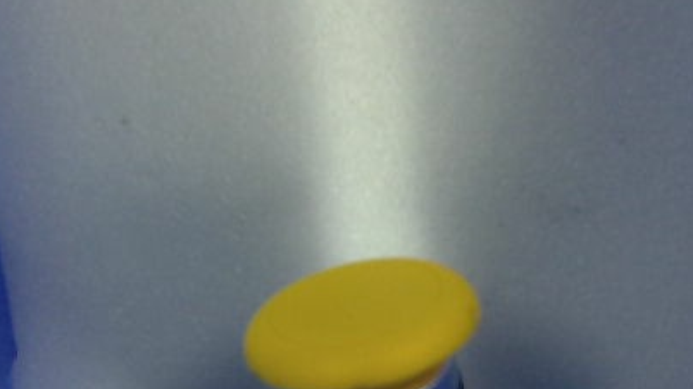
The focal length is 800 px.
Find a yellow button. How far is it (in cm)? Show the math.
Position in the image: (355, 329)
Endpoints: (246, 343), (480, 313)
Span in pixels = sqrt((480 - 246)^2 + (343 - 313)^2) = 236 px
Actual span: about 4.2 cm
Distance from the camera = focal length * actual span / span in pixels = 800 * 4.2 / 236 = 14.2 cm
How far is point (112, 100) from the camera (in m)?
0.165
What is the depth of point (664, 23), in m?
0.161
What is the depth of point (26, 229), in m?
0.172
